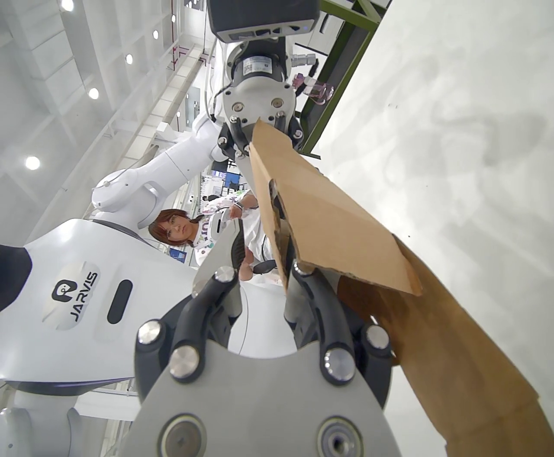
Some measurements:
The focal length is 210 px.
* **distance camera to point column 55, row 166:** 147.7 inches.
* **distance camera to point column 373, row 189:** 14.3 inches.
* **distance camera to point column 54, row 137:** 142.5 inches.
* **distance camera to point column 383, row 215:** 13.1 inches.
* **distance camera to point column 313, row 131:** 39.1 inches.
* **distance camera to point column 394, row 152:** 12.7 inches.
